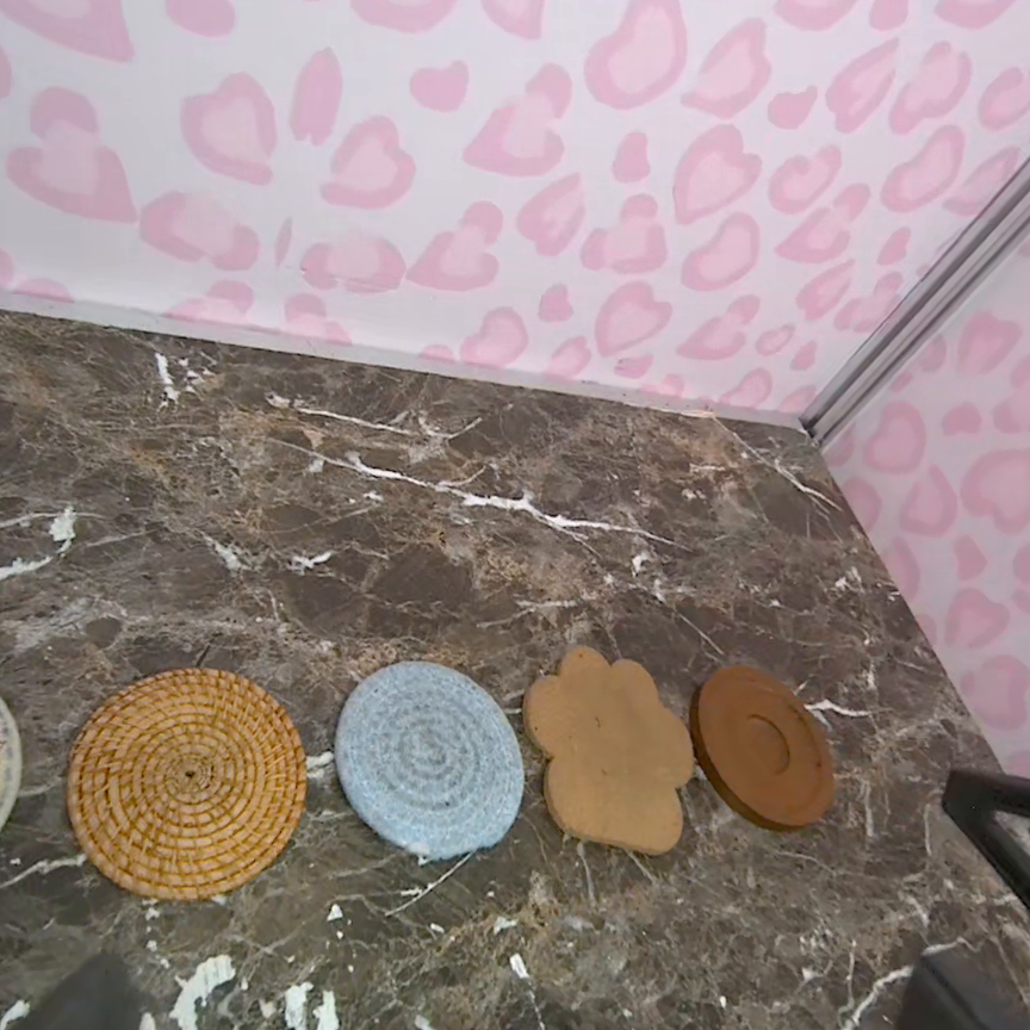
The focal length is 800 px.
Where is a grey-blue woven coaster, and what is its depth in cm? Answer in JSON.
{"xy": [424, 739], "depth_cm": 44.1}
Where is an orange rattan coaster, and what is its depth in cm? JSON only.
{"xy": [186, 799], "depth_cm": 37.3}
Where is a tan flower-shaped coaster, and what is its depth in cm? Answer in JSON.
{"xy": [615, 744], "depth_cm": 49.3}
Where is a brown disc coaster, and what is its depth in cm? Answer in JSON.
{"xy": [758, 739], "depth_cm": 54.4}
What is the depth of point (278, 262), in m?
0.57
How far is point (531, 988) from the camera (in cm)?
39.5
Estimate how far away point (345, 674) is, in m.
0.45
